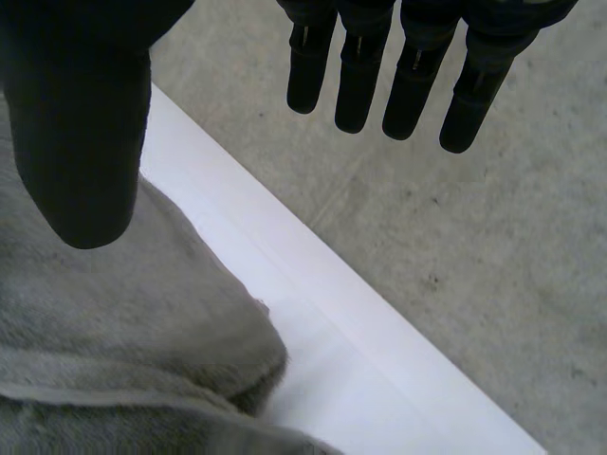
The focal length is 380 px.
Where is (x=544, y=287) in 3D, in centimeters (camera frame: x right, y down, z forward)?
(32.3, 8.4, 48.9)

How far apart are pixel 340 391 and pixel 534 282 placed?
0.985ft

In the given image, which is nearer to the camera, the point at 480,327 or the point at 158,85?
the point at 480,327

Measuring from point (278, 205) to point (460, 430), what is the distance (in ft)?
1.395

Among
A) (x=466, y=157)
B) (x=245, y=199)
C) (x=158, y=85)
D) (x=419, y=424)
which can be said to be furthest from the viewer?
(x=158, y=85)

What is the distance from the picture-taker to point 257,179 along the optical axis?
0.702 m

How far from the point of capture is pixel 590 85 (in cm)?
45.0

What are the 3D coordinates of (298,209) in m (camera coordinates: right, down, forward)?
(-0.003, -0.026, 0.667)

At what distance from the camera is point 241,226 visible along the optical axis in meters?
0.575

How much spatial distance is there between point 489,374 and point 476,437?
0.115 meters

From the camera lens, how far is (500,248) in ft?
1.681

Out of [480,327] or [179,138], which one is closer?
[480,327]

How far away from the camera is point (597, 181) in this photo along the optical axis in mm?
454

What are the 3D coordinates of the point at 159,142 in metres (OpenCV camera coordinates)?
(-0.233, -0.136, 0.620)

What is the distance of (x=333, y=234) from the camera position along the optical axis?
2.094 ft

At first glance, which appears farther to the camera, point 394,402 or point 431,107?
point 431,107

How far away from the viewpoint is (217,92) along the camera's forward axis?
742 millimetres

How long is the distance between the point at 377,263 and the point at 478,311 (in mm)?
160

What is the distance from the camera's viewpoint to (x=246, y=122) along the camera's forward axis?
711 millimetres

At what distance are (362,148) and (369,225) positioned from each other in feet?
0.407

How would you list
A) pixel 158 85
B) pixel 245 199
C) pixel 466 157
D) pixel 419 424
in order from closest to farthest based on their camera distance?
pixel 419 424 → pixel 466 157 → pixel 245 199 → pixel 158 85

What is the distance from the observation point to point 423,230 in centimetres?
56.3

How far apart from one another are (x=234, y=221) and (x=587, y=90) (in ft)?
1.623
